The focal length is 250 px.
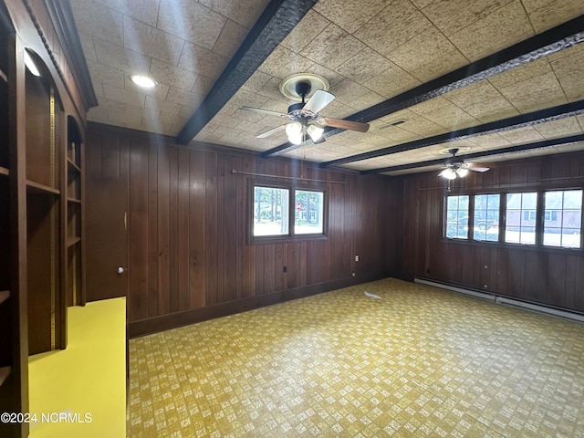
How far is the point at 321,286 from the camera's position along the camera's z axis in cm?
516

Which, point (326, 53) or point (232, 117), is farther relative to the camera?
point (232, 117)

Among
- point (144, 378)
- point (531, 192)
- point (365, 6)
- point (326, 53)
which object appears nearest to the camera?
point (365, 6)

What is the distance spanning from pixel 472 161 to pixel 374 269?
312 cm

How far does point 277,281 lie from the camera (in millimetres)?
4535

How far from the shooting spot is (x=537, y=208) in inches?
172

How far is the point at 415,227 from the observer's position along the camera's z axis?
612 centimetres

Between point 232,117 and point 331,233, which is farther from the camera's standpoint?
point 331,233

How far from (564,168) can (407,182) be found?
106 inches

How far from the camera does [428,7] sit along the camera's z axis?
48.3 inches

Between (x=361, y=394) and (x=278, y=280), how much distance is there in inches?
99.1

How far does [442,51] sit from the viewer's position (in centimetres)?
155

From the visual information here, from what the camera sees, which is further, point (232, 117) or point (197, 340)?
point (197, 340)

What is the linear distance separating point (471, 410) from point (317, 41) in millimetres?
2994

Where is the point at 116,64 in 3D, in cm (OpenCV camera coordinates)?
(-123, -108, 174)

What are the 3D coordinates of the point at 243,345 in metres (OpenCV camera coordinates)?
(-0.60, 1.54, 3.04)

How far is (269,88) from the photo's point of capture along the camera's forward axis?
2018 millimetres

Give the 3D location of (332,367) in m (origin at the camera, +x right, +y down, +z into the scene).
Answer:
(0.43, 1.56, 2.62)

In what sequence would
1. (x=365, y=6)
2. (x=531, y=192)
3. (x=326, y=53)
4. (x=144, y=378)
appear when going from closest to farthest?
(x=365, y=6) < (x=326, y=53) < (x=144, y=378) < (x=531, y=192)

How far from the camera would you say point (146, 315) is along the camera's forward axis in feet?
10.9

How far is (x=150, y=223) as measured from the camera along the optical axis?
332 cm

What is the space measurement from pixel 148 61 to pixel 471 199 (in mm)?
5886

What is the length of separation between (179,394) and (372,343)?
7.25ft
